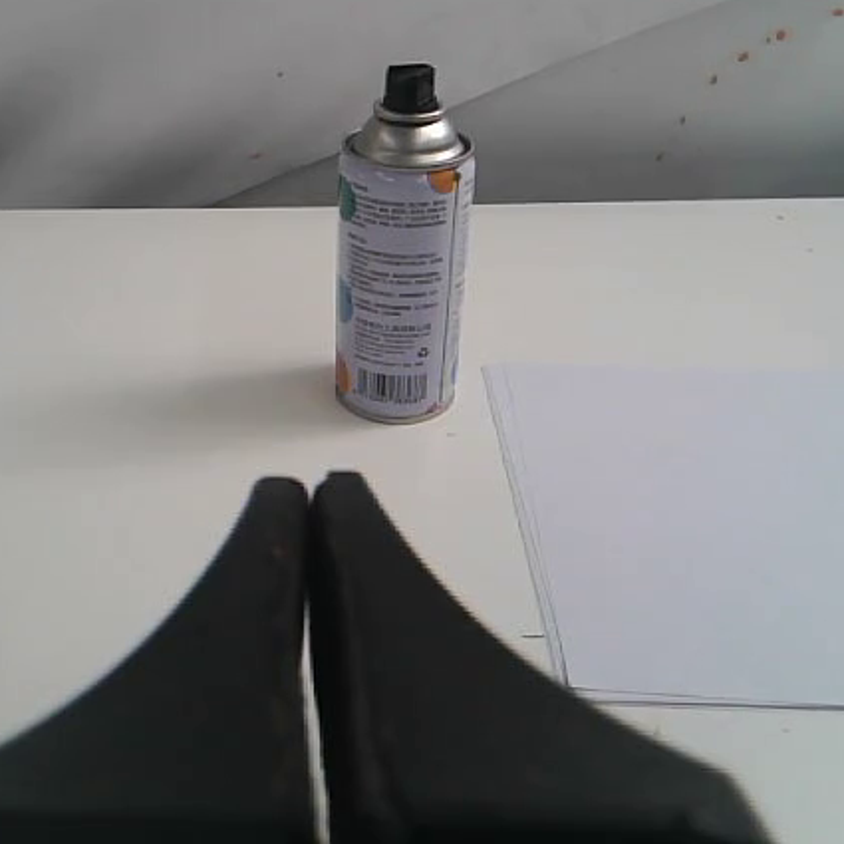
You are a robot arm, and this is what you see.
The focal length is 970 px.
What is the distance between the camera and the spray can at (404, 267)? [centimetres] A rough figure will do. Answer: 44 cm
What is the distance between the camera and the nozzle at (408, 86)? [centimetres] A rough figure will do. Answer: 42 cm
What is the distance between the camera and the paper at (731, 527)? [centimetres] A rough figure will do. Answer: 40 cm
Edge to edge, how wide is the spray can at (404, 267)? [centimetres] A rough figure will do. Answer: 6 cm
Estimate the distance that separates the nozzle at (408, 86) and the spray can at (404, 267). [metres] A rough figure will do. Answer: 0.08 m
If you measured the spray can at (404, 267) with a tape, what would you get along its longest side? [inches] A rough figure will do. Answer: 7 in
